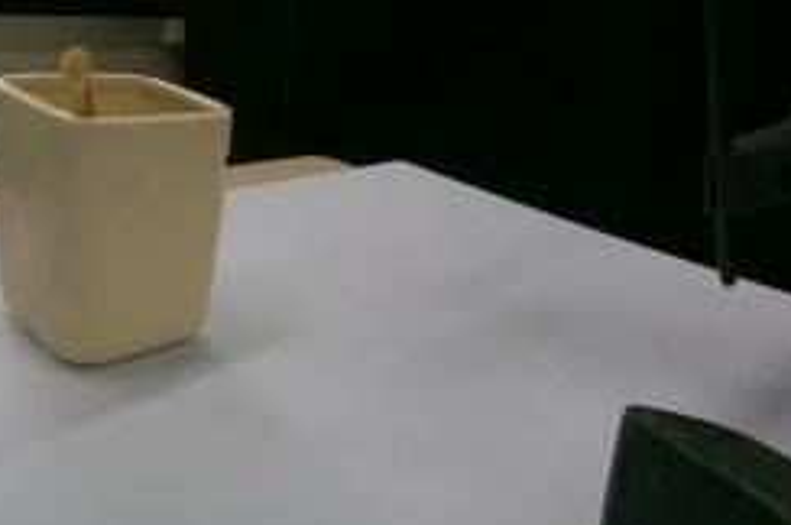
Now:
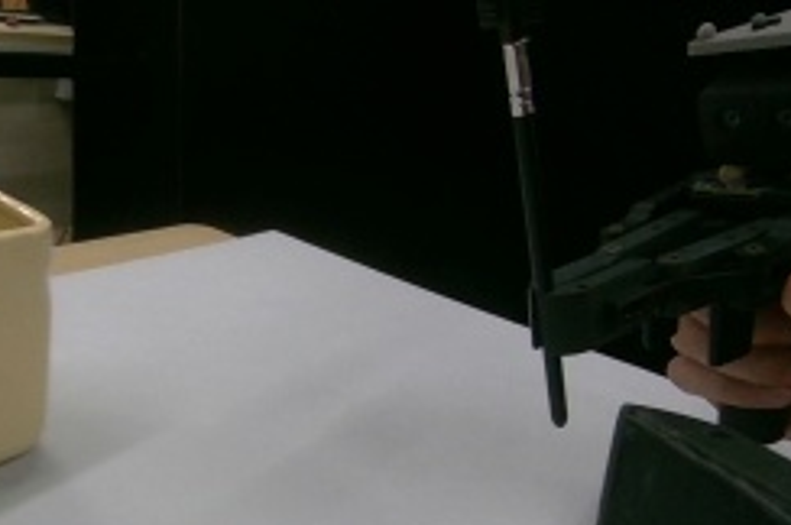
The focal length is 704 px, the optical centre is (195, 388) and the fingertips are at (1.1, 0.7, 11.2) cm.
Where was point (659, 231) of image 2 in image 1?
out of view
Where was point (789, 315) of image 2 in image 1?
out of view
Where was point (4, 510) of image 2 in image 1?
[170, 388]
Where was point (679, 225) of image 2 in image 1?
out of view
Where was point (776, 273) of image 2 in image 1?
out of view
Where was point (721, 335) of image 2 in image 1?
out of view
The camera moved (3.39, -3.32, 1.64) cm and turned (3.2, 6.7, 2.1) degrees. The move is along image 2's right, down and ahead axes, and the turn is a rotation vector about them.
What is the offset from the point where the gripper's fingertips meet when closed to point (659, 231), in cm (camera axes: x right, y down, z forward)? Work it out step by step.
Same point in image 1: out of view, so can't triangulate
Depth: about 25.7 cm
Right of the camera: about 17.1 cm
Down from the camera: about -5.8 cm
Offset = (right, down, depth) - fingertips = (17.1, -5.8, 25.7) - (1.1, 0.7, 11.2) = (16.0, -6.5, 14.5) cm
Between the fingers? no
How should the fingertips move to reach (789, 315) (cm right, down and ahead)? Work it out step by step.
Same point in image 1: out of view, so can't triangulate
Depth: about 25.0 cm
Right of the camera: about 21.3 cm
Down from the camera: about -2.6 cm
Offset = (right, down, depth) - fingertips = (21.3, -2.6, 25.0) - (1.1, 0.7, 11.2) = (20.2, -3.3, 13.8) cm
Between the fingers? no
